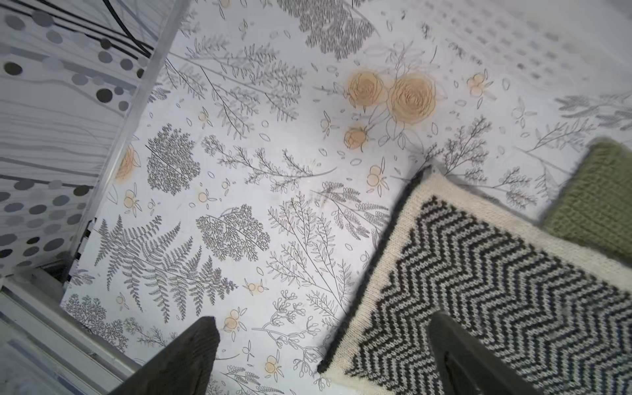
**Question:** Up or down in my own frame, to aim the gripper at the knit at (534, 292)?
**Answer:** down

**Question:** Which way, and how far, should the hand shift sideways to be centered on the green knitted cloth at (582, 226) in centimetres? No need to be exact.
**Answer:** 21 cm to the right

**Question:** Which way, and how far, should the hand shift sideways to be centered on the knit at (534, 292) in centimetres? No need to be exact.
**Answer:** 18 cm to the right

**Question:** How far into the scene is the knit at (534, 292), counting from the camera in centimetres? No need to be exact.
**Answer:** 19 cm

